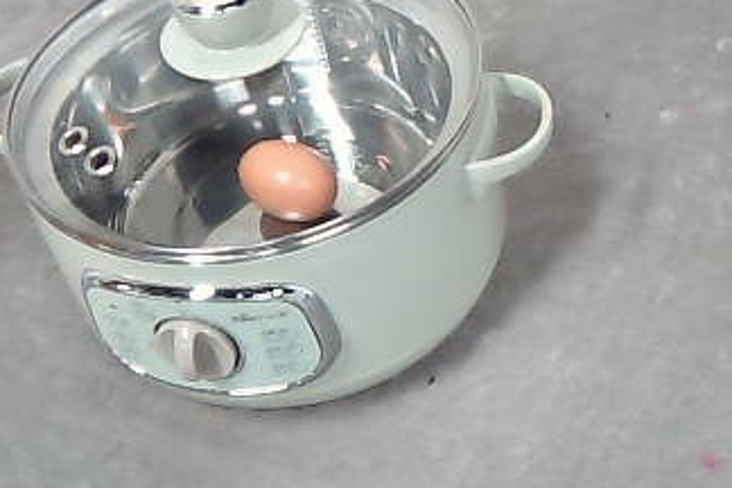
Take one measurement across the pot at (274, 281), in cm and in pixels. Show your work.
True size ~ 23.3 cm
Edge pixels: (80, 298), (477, 33)
Size in the image = sqrt((477 - 80)**2 + (298 - 33)**2) = 477 px
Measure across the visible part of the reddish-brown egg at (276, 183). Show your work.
True size ~ 5.0 cm
Edge pixels: (240, 183), (337, 183)
Size in the image = 337 - 240 = 97 px
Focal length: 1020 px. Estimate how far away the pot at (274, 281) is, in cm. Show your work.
Depth = focal length * true size / size in the image = 1020 * 23.3 / 477 = 49.8 cm
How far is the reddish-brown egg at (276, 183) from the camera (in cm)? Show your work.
Depth = focal length * true size / size in the image = 1020 * 5.0 / 97 = 52.6 cm
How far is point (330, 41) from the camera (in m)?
0.561
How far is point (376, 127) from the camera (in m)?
0.594
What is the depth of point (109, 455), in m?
0.545
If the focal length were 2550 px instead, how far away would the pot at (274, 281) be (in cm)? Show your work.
Depth = focal length * true size / size in the image = 2550 * 23.3 / 477 = 124.6 cm
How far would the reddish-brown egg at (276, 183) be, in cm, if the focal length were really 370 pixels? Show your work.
Depth = focal length * true size / size in the image = 370 * 5.0 / 97 = 19.1 cm
